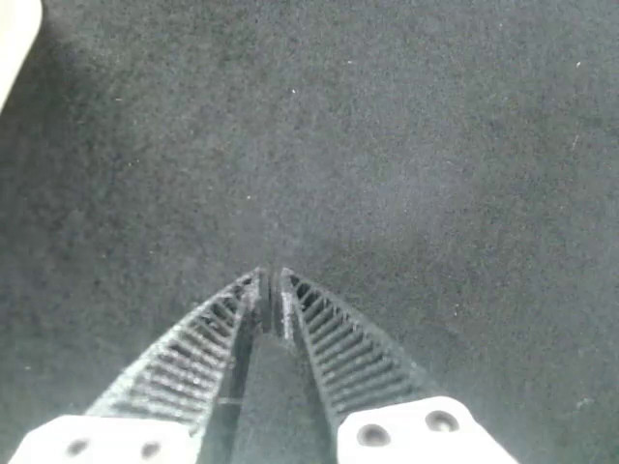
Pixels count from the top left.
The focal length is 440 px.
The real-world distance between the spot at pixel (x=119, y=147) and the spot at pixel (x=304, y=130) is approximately 0.065 metres.
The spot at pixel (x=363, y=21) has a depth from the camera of 0.167 metres.
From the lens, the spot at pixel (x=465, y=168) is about 0.174 metres away.
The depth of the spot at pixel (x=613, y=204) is 0.187 metres.
